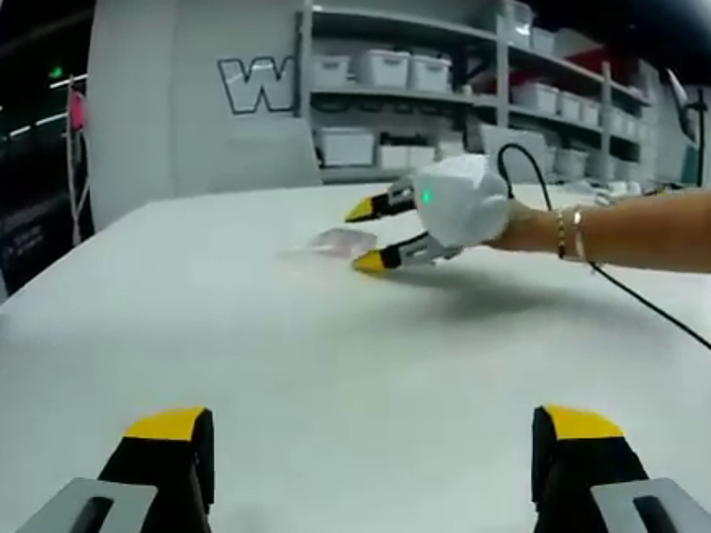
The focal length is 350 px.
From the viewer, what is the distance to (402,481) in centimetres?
14.4

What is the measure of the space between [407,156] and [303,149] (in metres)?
1.982

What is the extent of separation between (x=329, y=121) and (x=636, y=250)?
11.443 feet

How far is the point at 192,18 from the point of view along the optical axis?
8.028 feet

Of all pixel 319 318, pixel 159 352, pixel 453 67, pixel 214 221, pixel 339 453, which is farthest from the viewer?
pixel 453 67

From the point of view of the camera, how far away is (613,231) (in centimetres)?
26.4

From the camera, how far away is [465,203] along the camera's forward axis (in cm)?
25.5

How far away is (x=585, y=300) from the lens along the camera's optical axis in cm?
32.4

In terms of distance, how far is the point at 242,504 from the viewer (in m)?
0.128

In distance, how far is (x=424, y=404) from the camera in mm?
199

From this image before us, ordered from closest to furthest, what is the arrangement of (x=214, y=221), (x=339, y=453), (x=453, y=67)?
(x=339, y=453) → (x=214, y=221) → (x=453, y=67)

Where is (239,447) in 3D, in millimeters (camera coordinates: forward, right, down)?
(163, -64, 98)

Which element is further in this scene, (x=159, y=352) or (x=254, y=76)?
(x=254, y=76)

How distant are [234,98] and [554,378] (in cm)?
353.8

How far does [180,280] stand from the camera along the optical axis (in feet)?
1.262

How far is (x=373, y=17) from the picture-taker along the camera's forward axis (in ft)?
7.501

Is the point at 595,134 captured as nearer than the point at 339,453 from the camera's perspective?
No

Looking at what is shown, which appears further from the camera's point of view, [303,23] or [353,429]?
[303,23]

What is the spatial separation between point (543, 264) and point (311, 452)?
0.414m

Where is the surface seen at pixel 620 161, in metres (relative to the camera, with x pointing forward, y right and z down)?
(3.696, 3.759, -1.507)

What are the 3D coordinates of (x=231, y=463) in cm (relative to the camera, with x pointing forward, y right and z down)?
(15.1, -6.6, 10.2)

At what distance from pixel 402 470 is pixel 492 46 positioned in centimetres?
367.9

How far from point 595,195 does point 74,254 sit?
162.7 centimetres
